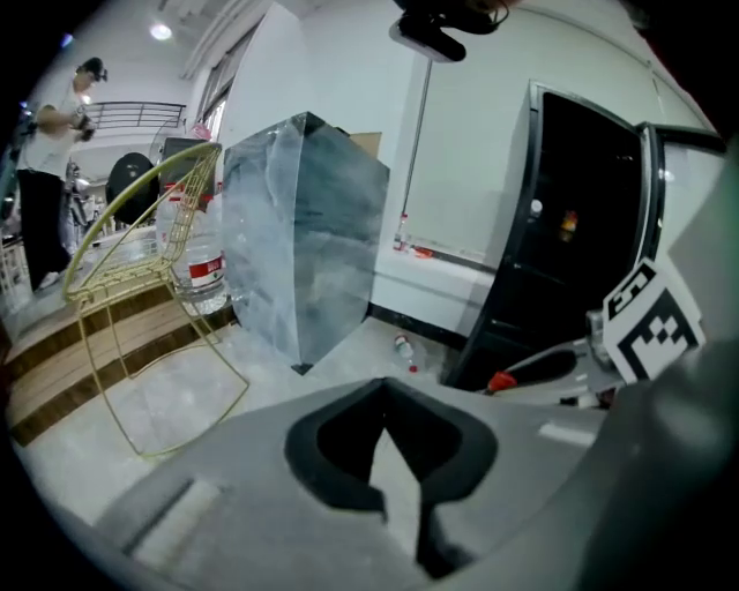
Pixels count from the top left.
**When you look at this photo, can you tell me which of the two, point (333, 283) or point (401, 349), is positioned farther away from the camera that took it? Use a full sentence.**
Of the two, point (333, 283) and point (401, 349), the farther is point (401, 349).

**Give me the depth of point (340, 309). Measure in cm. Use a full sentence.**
As far as I can tell, point (340, 309) is 71.0 centimeters from the camera.

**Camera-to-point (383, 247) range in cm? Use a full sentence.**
The camera is separated from point (383, 247) by 87.1 centimeters.

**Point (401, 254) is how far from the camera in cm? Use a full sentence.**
Point (401, 254) is at a depth of 90.4 centimeters.

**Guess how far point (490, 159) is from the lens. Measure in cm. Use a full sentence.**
The z-distance from the camera to point (490, 159) is 68.1 centimeters.

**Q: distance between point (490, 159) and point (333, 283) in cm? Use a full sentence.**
A string stretched from point (490, 159) to point (333, 283) would measure 100.2 centimeters.

